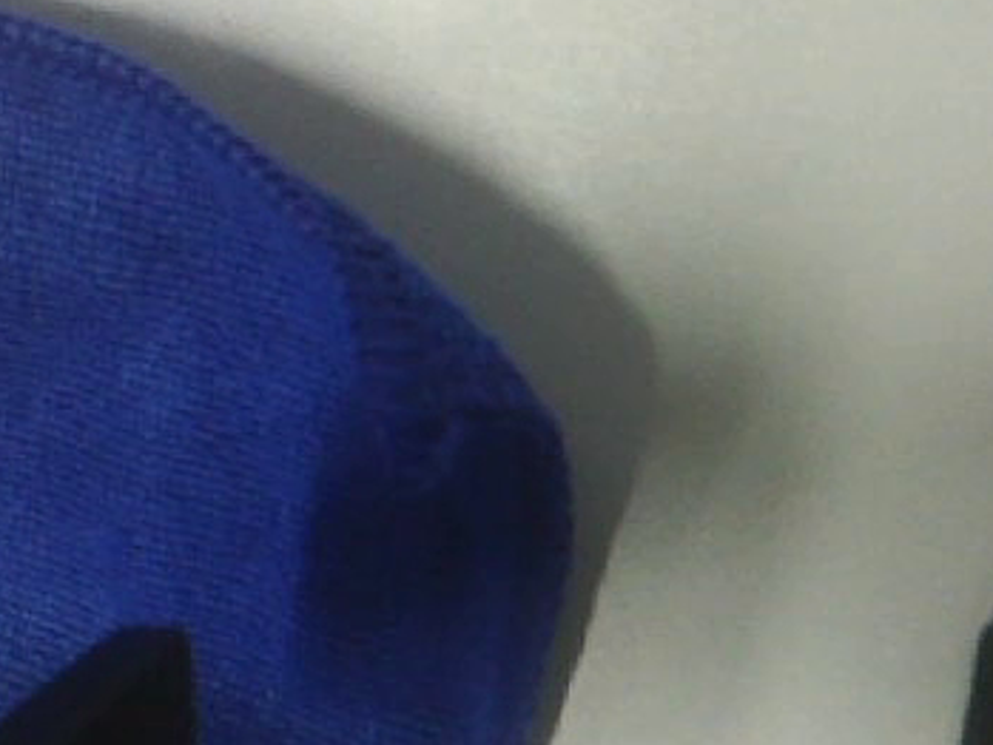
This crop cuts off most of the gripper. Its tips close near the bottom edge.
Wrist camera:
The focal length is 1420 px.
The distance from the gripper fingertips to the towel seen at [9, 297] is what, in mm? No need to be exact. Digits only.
70
